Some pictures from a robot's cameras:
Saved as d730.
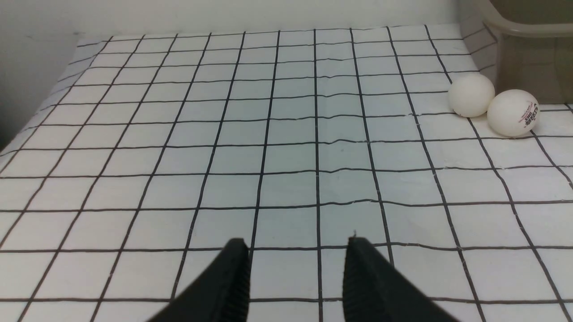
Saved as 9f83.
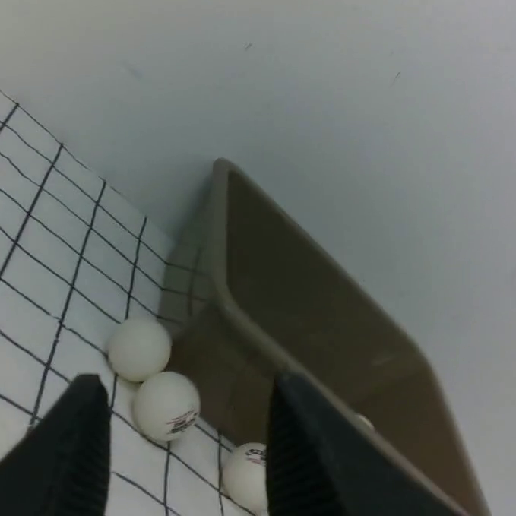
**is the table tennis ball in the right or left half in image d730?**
right

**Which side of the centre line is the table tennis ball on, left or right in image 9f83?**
left

